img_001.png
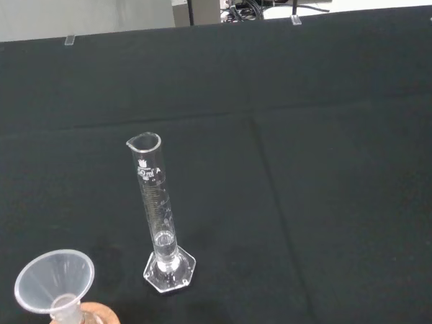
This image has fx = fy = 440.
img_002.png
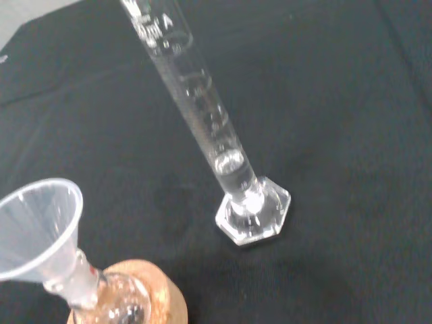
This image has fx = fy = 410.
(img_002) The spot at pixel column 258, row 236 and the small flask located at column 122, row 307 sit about 0.108 meters from each other.
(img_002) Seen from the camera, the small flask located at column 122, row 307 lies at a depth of 0.261 meters.
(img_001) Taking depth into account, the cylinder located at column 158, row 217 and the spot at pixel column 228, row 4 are 2.335 meters apart.
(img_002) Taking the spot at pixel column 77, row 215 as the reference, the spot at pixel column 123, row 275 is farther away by 0.065 meters.
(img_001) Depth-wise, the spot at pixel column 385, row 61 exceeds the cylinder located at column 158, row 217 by 0.399 meters.
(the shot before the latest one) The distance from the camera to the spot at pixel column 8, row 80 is 0.838 meters.
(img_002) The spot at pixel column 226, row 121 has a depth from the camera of 0.262 meters.
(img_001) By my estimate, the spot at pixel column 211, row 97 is 0.775 meters from the camera.
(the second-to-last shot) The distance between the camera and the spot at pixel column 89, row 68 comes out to 0.860 meters.
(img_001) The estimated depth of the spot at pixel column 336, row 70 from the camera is 0.822 meters.
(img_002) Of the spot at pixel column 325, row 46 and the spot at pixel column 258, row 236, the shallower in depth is the spot at pixel column 258, row 236.
